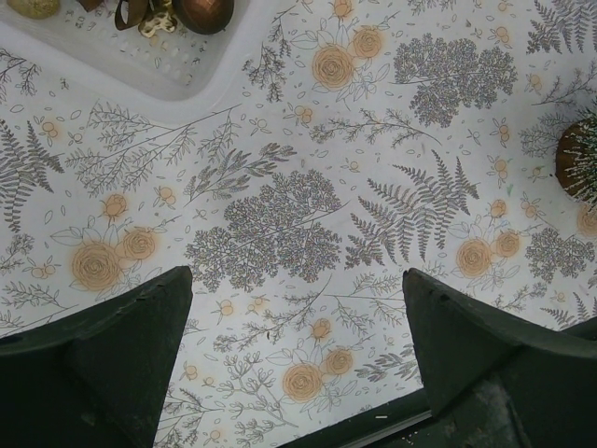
For a grab at the centre of this view, which way would the grab be too far relative to the brown ball near x=201, y=16, right or left? Answer: right
If someone blew on the white basket near x=173, y=77 from the side facing away from the middle of the photo, which way would it drift in the image, left or right? Answer: right
From the camera's perspective, should a hand pushing the brown ball near x=201, y=16 sideways toward the gripper start on its left or right side? Answer: left
